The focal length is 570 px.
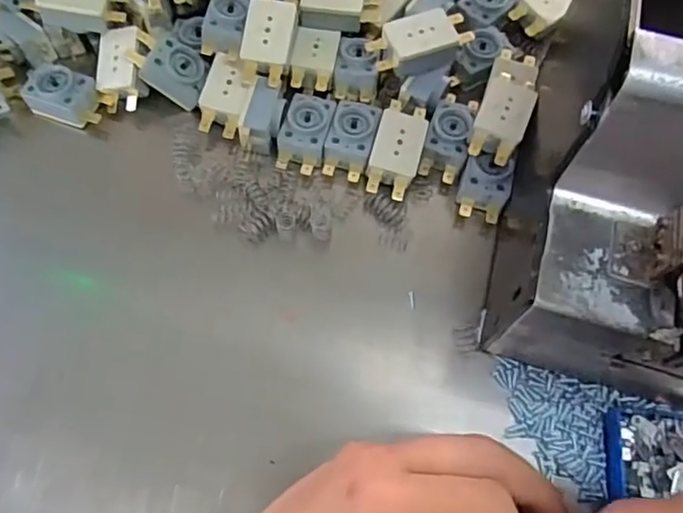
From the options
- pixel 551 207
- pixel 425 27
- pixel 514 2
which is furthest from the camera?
pixel 514 2

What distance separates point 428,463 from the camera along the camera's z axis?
206mm

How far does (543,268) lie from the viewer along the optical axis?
228 mm

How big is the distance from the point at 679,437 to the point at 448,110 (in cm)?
20.6

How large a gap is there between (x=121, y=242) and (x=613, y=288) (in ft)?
0.984

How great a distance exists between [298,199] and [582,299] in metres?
0.163

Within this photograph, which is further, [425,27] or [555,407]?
[425,27]

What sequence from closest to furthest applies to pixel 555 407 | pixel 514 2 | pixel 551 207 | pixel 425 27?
pixel 551 207, pixel 555 407, pixel 425 27, pixel 514 2

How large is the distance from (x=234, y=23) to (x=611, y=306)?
254mm

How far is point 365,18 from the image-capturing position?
36.0cm

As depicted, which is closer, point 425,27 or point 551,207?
point 551,207

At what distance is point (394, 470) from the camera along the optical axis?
0.658ft

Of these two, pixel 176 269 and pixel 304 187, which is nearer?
pixel 304 187

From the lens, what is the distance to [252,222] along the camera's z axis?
1.026 ft

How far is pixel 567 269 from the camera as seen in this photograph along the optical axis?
22.8 cm

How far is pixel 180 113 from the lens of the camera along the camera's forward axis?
35.5 cm

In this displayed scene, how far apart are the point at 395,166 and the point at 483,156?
49 millimetres

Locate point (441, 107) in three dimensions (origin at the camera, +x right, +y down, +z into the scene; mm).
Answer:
(59, -88, 337)

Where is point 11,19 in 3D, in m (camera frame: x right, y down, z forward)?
(-0.203, -0.146, 0.346)

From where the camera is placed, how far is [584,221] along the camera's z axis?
237 millimetres

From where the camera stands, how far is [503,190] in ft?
1.034

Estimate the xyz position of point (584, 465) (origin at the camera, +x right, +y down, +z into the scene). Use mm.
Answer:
(114, 98, 273)

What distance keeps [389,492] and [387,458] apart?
0.018 metres
